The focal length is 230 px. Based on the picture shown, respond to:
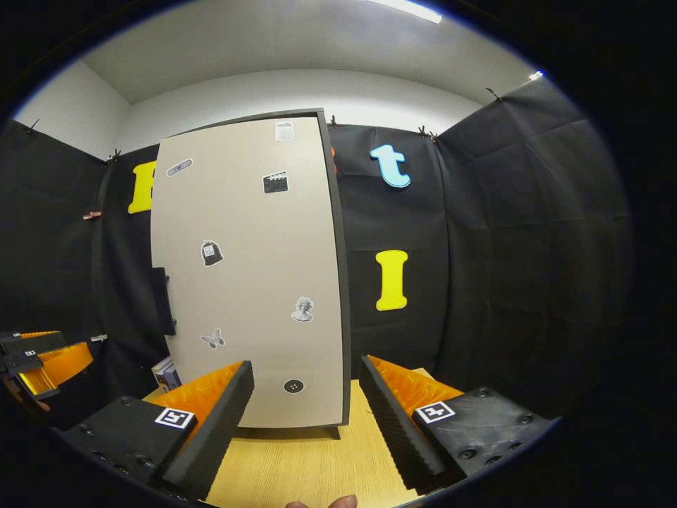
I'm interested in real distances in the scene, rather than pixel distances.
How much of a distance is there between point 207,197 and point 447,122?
5.668 ft

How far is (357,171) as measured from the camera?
96.7cm

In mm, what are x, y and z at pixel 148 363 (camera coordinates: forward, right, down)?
(645, -843, 584)

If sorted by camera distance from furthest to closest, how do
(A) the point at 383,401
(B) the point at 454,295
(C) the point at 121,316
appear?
(B) the point at 454,295 → (C) the point at 121,316 → (A) the point at 383,401

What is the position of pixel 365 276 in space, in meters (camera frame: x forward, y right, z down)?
(0.986, 0.121, 0.113)

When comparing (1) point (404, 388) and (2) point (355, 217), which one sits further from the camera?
(2) point (355, 217)

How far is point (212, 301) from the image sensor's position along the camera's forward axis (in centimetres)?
29.3

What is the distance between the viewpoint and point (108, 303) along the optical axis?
0.589 meters

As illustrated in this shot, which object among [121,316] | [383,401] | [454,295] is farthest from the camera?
[454,295]

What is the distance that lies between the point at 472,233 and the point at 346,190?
60.4cm

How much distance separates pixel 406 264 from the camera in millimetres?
1015

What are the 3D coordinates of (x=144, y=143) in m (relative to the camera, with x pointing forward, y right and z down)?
(0.706, -0.956, -0.676)

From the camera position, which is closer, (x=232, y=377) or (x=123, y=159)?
(x=232, y=377)

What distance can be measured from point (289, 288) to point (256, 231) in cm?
10.5

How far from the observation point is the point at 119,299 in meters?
0.622

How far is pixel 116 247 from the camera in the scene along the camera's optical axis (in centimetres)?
63.2

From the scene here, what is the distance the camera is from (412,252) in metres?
1.019

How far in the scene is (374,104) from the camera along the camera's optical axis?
119.4 centimetres

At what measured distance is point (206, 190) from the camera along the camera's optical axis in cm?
29.7

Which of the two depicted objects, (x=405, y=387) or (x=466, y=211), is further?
(x=466, y=211)

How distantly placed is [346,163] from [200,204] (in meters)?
0.805

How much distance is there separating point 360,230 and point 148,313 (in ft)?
3.342

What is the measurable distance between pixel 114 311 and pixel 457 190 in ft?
5.629
